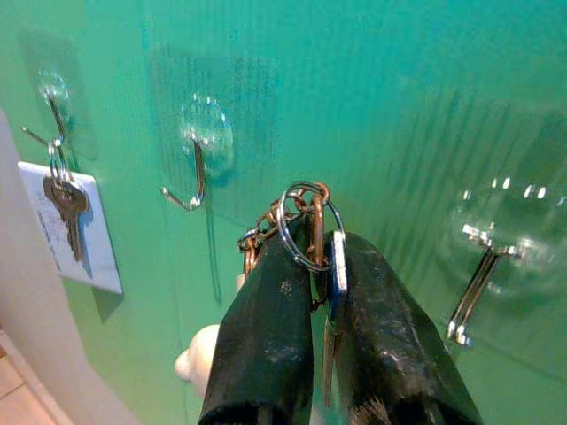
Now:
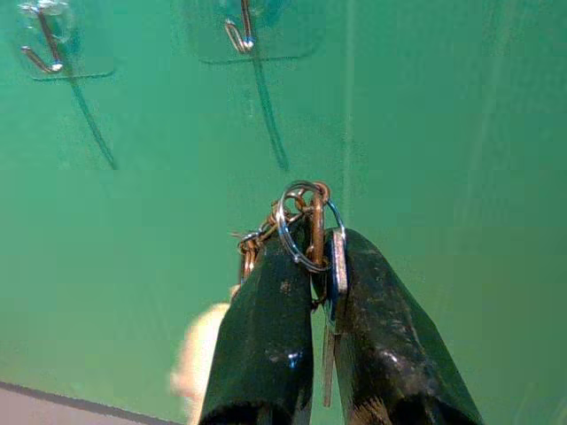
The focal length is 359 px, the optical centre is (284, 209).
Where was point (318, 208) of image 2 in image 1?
moved
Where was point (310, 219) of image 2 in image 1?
on the gripper
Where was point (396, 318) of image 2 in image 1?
on the gripper
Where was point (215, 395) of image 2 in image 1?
on the gripper
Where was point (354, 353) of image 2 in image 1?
on the gripper
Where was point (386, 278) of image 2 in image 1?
on the gripper
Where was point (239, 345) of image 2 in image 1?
on the gripper
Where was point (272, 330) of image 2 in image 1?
on the gripper
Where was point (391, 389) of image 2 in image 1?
on the gripper
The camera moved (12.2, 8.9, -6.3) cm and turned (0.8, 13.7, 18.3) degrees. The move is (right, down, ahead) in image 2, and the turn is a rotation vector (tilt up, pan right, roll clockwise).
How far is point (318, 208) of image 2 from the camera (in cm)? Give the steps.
Same point in image 1: it moved, so can't triangulate
Depth ~ 8.9 cm
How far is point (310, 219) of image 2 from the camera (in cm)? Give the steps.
Same point in image 1: it moves with the camera, so can't triangulate
Depth ~ 9.1 cm
